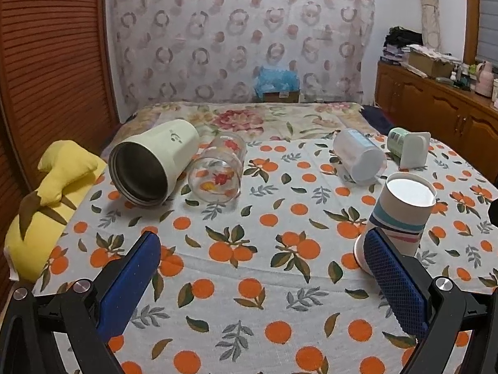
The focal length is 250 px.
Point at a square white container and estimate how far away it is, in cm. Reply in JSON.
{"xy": [412, 147], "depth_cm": 37.1}
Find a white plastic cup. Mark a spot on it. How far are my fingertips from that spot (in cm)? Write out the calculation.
Where the fingertips would meet: pixel (262, 226), depth: about 13.1 cm
White plastic cup: pixel (358, 155), depth: about 33.1 cm
Ahead = object depth - fingertip depth = 33.1 - 13.1 = 20.0 cm
Right of the fingertips: about 13.0 cm
Down from the fingertips: about -4.1 cm
Distance = sqrt(ahead^2 + right^2 + down^2) = sqrt(20.0^2 + 13.0^2 + (-4.1)^2) = 24.2 cm
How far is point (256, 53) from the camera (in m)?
2.044
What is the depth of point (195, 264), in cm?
22.9
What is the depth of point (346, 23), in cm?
191.9
